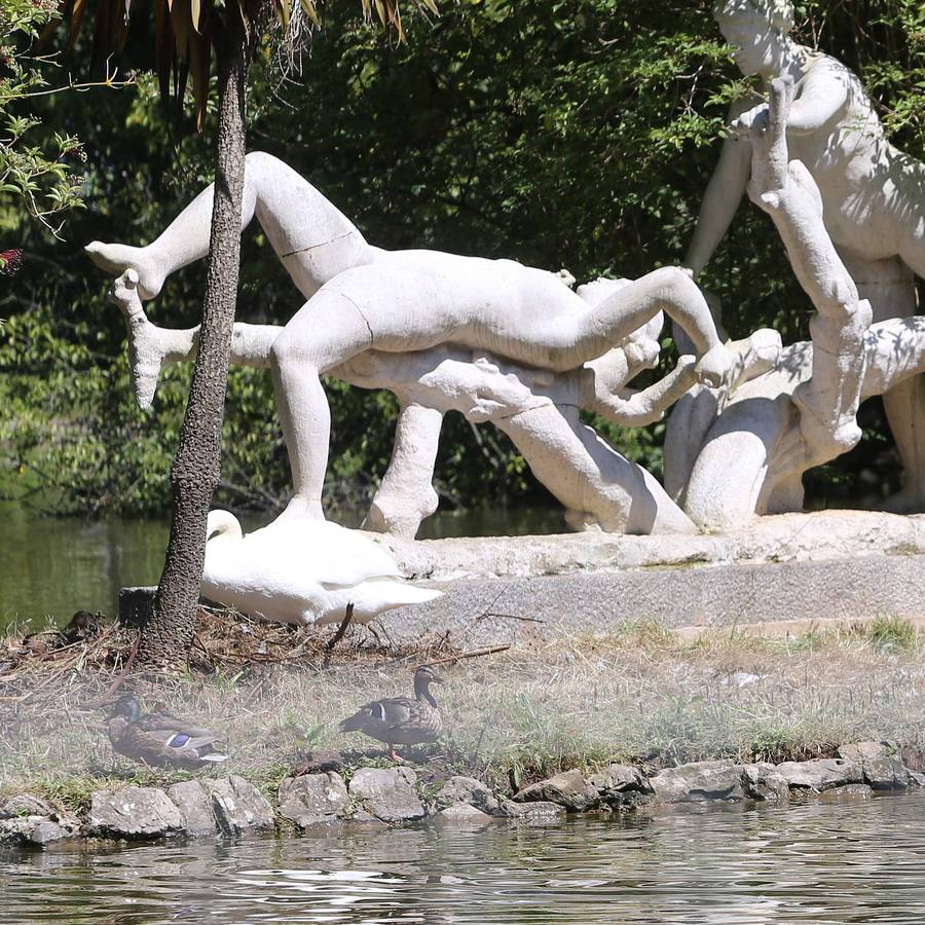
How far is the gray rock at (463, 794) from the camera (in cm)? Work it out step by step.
Edge pixels: (436, 794), (499, 803)
Real span ~ 22.1 cm
Span in the image = sqrt((499 - 436)**2 + (803 - 794)**2) = 64 px
Focal length ~ 3900 px
Distance = focal length * real span / span in the image = 3900 * 22.1 / 64 = 1346.7 cm
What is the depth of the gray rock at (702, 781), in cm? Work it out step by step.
Edge pixels: (649, 784), (741, 778)
Real span ~ 32.9 cm
Span in the image = sqrt((741 - 649)**2 + (784 - 778)**2) = 92 px
Distance = focal length * real span / span in the image = 3900 * 32.9 / 92 = 1394.7 cm
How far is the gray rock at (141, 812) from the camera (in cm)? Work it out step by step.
Edge pixels: (87, 814), (182, 814)
Real span ~ 30.6 cm
Span in the image = 182 - 87 = 95 px
Distance = focal length * real span / span in the image = 3900 * 30.6 / 95 = 1256.2 cm
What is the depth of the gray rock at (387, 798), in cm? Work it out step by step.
Edge pixels: (349, 793), (418, 793)
Real span ~ 23.4 cm
Span in the image = 418 - 349 = 69 px
Distance = focal length * real span / span in the image = 3900 * 23.4 / 69 = 1322.6 cm
